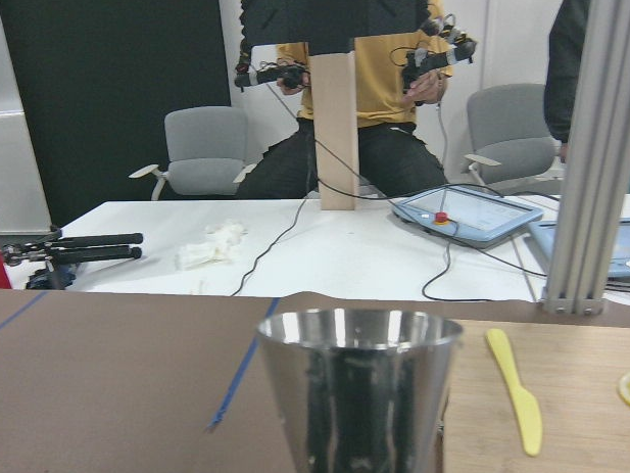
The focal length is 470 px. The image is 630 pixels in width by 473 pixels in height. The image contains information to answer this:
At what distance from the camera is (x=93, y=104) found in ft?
8.250

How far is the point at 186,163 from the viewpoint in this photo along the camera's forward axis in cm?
236.7

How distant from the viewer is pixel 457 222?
3.481 ft

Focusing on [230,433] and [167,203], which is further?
[167,203]

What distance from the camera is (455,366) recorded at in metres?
0.511

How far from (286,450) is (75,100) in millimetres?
2587

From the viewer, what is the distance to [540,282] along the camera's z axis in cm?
87.5

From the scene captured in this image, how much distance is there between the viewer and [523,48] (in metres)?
2.197

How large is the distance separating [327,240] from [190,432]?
679 mm

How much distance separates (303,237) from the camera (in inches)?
45.06

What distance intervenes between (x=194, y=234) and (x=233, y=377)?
2.362ft

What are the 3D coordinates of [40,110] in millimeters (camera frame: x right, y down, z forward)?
(-1491, -682, 2575)

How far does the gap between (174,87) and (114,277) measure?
164.9cm

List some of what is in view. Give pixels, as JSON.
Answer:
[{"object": "jigger", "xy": [359, 392]}]

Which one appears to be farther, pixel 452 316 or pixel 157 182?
pixel 157 182

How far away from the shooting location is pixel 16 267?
1031 millimetres

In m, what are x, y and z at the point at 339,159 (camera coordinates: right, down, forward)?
(0.063, -0.198, 1.227)
